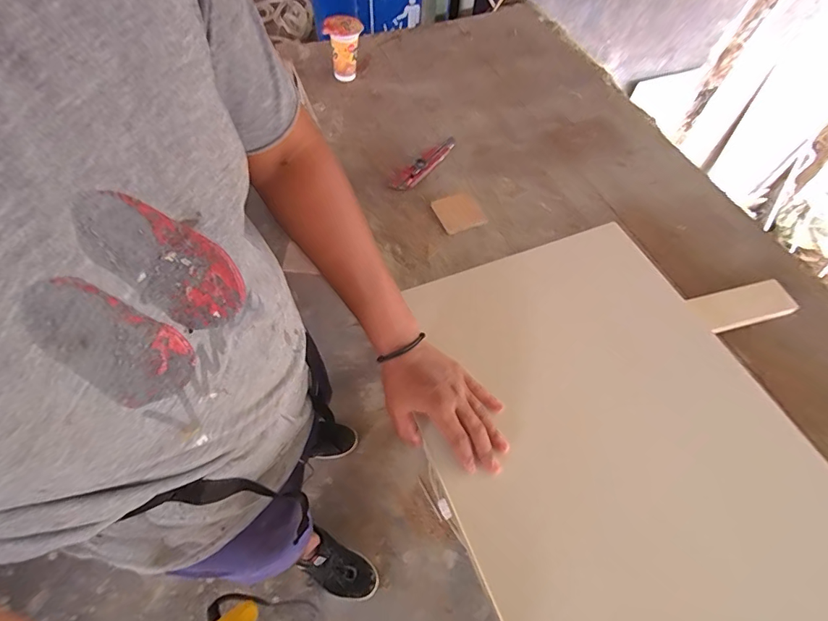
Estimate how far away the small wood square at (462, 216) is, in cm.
69.7
